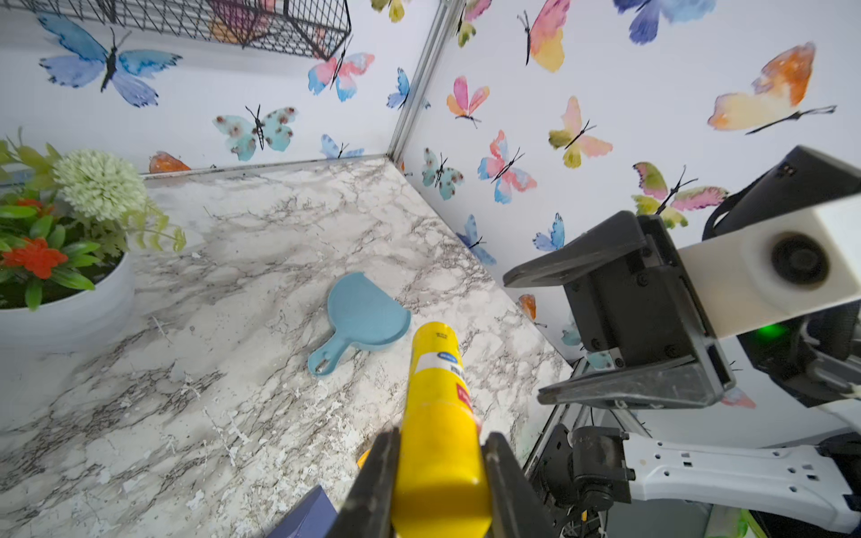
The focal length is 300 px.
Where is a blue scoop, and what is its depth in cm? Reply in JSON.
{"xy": [369, 318], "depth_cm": 52.4}
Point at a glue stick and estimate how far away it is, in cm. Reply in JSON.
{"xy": [441, 499], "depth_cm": 7.2}
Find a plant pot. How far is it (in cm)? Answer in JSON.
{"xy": [106, 305], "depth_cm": 31.5}
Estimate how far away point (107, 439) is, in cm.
30.9
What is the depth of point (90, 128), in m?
0.424
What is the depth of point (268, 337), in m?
0.434
